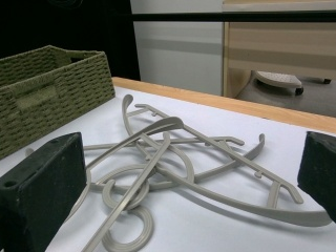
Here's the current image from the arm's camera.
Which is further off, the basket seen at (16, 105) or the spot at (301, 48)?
spot at (301, 48)

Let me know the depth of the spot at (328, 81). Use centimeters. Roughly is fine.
187

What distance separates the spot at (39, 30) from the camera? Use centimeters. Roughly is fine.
110

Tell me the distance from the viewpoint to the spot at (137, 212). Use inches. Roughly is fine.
12

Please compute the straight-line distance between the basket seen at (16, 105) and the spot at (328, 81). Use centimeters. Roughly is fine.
219

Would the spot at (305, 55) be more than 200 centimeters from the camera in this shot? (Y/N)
N

